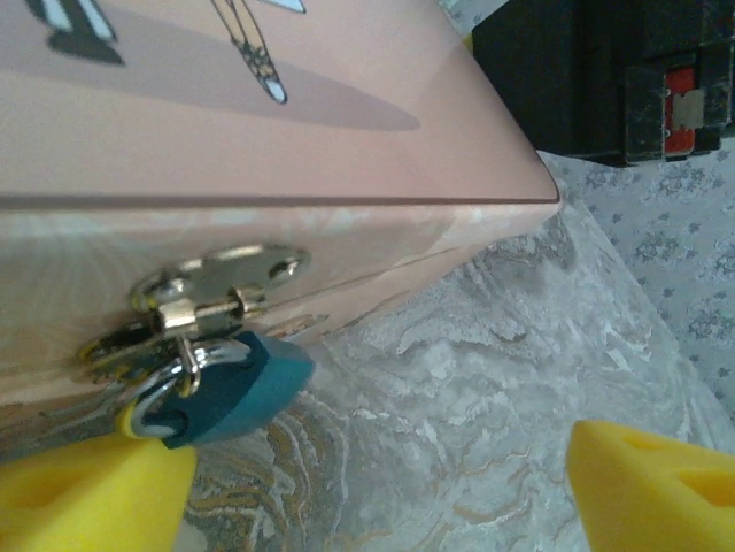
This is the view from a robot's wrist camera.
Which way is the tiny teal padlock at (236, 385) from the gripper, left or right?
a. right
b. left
b.
